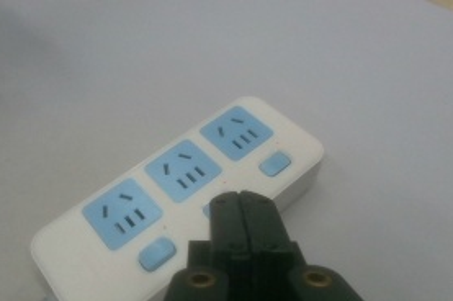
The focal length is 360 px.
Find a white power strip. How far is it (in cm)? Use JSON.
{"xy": [110, 251], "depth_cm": 18.0}
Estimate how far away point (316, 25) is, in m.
0.318
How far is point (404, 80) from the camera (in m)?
0.276
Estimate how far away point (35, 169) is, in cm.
24.9
